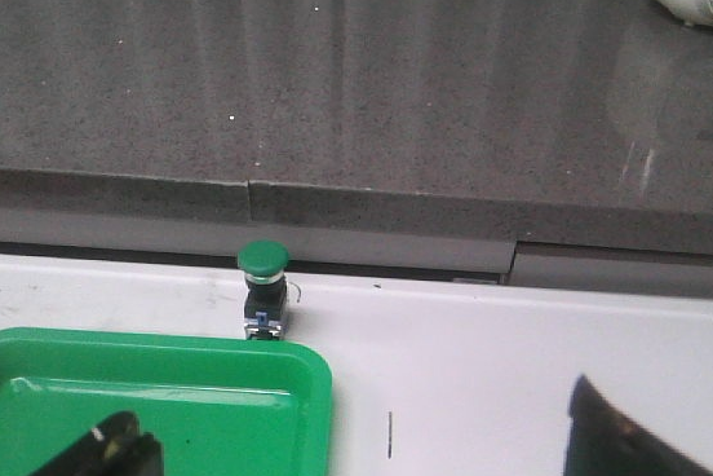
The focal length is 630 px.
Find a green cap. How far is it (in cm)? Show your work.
Pixel: (265, 258)
Opposite edges: (238, 259), (288, 259)
Span in pixels = 288 − 238 = 50 px
Physical span ≈ 3.7 cm
Depth = focal length × physical span ÷ span in pixels = 630 × 3.7 ÷ 50 = 46.6 cm
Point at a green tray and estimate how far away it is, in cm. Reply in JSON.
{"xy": [237, 410], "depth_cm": 45.1}
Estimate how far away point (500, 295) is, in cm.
55.7
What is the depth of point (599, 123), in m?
0.610
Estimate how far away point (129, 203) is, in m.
0.529
